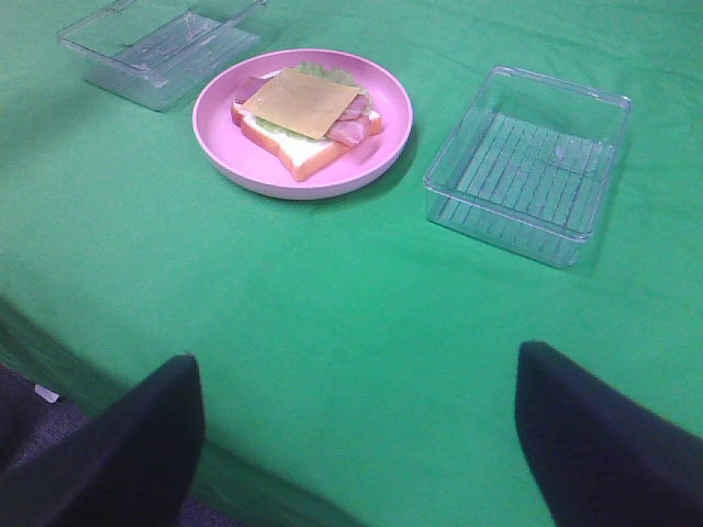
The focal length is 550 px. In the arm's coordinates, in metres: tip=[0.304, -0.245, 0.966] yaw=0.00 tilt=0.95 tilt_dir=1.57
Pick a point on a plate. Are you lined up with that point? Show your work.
Plate: at (225, 148)
Going straight down, the gripper lands at: (341, 526)
Offset right in the image ≈ -0.108 m
Offset up in the image ≈ 0.317 m
Image right, in the arm's axes = (cos(yaw), sin(yaw)) = (cos(0.00), sin(0.00)) = (1.000, 0.000)
Image up, in the arm's axes = (-sin(yaw), cos(yaw)) = (0.000, 1.000)
Move = offset right × image right + offset up × image up = -0.108 × (1.000, 0.000) + 0.317 × (0.000, 1.000) = (-0.108, 0.317) m
Target = tip + move = (0.304, -0.245) + (-0.108, 0.317) = (0.196, 0.072) m
Length of the move = √((-0.108)² + 0.317²) = 0.335 m
Lined up (within 0.02 m)? 0.335 ≥ 0.02, so no
